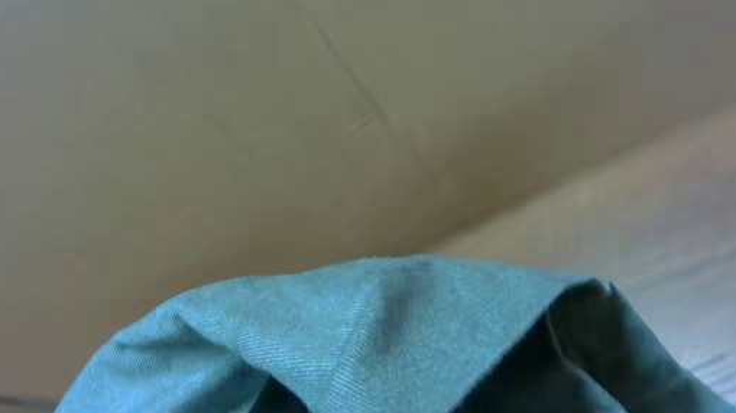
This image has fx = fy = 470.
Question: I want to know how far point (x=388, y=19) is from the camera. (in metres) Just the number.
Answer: 0.425

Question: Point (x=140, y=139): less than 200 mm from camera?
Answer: no

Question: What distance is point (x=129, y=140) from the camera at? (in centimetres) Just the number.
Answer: 46.0

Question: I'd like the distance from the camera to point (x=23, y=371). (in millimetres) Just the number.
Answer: 758

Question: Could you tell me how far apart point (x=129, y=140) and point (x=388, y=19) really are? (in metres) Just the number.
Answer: 0.284

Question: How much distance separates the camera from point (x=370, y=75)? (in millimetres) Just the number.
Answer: 465

